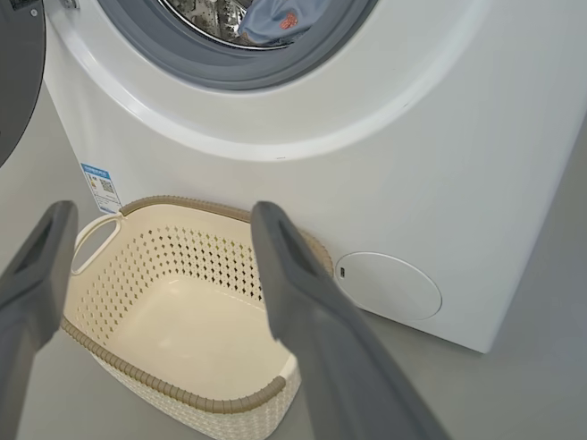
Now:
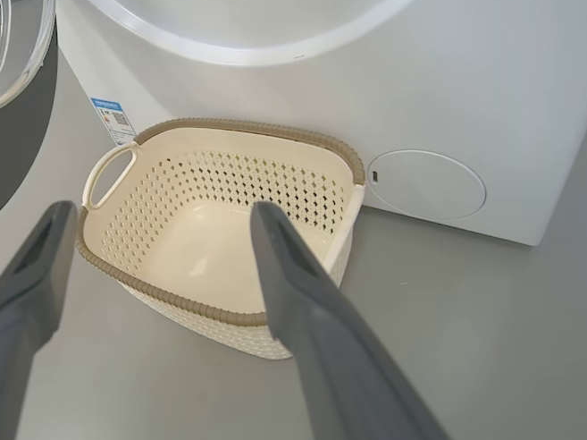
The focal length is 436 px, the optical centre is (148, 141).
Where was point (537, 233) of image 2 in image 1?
[487, 341]
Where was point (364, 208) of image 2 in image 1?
hidden
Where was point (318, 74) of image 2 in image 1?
[298, 175]
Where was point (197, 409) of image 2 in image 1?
out of view
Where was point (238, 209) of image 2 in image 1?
[211, 288]
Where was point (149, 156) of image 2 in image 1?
[132, 227]
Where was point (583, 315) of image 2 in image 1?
[528, 423]
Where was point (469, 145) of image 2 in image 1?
[429, 254]
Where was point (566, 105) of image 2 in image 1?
[512, 231]
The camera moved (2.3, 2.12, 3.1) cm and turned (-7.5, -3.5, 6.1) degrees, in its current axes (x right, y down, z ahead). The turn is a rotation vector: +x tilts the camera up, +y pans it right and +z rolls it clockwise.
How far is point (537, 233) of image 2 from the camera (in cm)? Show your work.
In image 1: (487, 341)
Lens distortion: too large to triangulate
Depth ≈ 39.2 cm
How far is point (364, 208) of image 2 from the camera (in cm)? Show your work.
In image 1: hidden, so can't triangulate
Depth ≈ 51.8 cm
